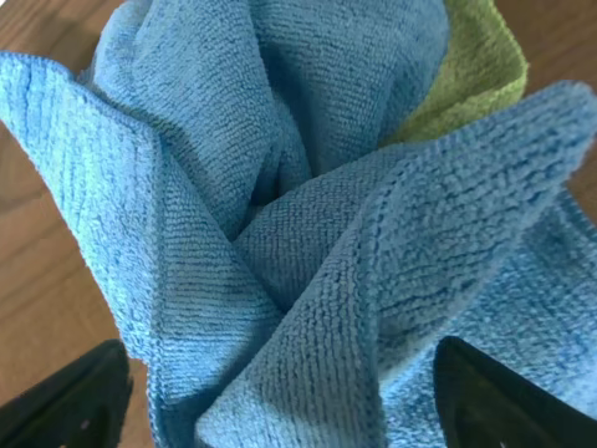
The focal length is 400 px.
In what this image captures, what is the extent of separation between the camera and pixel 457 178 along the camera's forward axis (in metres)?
0.089

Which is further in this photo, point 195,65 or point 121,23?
point 121,23

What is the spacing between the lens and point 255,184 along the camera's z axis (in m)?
0.126

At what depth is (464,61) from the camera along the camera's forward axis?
13.8 cm

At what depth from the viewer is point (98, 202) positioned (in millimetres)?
148

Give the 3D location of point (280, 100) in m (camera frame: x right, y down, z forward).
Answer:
(-0.006, -0.041, 0.134)

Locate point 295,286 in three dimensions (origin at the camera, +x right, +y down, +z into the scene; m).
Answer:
(-0.001, 0.018, 0.114)

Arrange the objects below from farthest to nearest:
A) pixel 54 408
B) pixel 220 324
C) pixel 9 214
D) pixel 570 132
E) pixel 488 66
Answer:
pixel 9 214 → pixel 488 66 → pixel 220 324 → pixel 570 132 → pixel 54 408

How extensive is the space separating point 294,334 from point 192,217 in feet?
0.157

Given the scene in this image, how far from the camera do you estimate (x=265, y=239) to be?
117mm

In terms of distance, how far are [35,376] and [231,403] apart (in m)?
0.174

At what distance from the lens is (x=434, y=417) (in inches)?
5.17

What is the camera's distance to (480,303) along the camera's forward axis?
0.433ft

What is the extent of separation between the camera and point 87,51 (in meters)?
0.198

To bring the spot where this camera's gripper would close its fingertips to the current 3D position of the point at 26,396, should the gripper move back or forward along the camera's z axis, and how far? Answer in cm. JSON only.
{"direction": "back", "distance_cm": 2.7}

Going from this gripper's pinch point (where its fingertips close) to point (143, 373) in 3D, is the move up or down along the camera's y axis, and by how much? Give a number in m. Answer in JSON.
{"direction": "down", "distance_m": 0.037}

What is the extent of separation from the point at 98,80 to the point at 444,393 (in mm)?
145

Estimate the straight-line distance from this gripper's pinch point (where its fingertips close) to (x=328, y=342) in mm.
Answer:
21

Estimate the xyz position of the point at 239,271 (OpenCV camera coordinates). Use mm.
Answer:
(-17, 14, 113)

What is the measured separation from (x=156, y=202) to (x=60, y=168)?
78mm

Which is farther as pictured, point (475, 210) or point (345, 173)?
point (345, 173)

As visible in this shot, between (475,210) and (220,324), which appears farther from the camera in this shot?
(220,324)

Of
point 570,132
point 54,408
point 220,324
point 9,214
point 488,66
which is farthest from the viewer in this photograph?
point 9,214

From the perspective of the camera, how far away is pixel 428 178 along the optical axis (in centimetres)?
8.8

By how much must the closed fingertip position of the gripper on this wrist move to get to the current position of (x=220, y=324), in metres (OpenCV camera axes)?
(-0.016, -0.006, 0.017)

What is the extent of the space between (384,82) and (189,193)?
66mm
